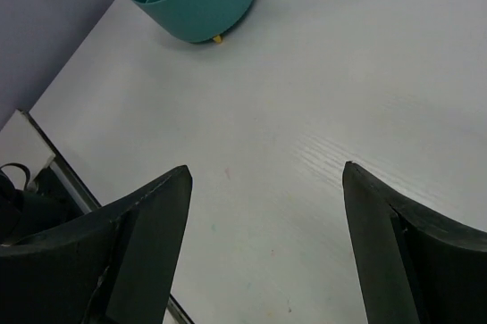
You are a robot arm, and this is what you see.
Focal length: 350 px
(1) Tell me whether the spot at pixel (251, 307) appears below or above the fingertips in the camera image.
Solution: Below.
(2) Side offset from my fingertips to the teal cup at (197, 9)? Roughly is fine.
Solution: 9 centimeters to the left.
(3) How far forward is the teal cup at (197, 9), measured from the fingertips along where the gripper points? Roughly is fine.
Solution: About 28 centimeters.
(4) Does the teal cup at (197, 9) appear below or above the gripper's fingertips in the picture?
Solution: Above.
